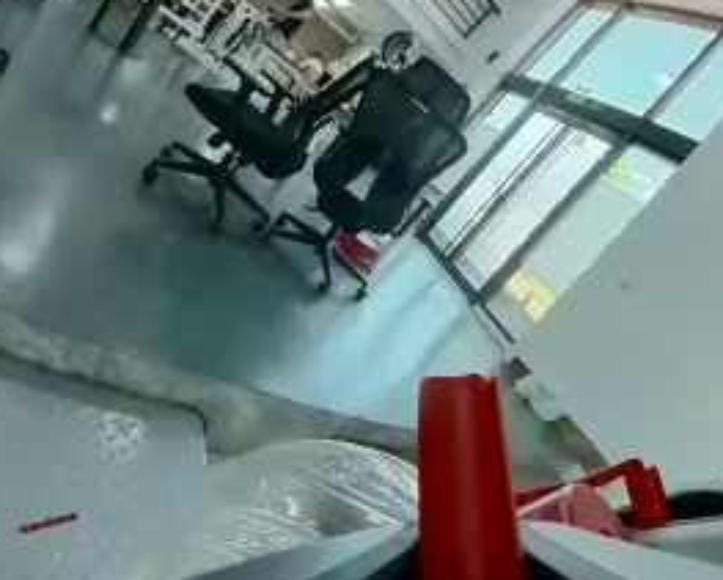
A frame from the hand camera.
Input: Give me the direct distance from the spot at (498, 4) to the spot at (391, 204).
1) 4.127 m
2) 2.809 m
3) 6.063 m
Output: 3
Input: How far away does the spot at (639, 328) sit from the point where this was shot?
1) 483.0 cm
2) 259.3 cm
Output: 2
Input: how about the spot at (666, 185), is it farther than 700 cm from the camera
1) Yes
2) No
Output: 2
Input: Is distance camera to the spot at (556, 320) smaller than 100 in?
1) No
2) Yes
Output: 1
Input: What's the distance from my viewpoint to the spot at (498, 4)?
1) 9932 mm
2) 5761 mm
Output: 2
